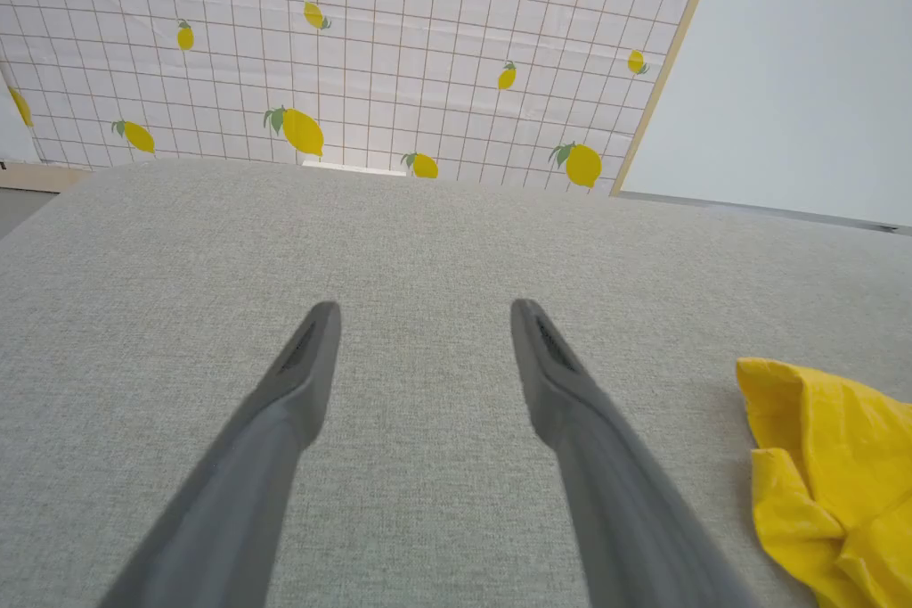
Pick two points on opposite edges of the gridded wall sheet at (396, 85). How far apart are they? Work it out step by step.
Real size ≈ 123.8 cm
Endpoints: (12, 85), (654, 85)
Size in the image = 654 - 12 = 642 px
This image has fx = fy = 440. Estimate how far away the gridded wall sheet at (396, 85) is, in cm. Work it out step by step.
Distance = focal length × real size / size in the image = 440 × 123.8 / 642 = 84.8 cm
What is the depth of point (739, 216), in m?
0.438
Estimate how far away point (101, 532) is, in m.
0.156
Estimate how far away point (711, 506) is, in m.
0.178
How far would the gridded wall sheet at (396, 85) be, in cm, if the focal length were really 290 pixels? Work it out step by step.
Distance = focal length × real size / size in the image = 290 × 123.8 / 642 = 55.9 cm
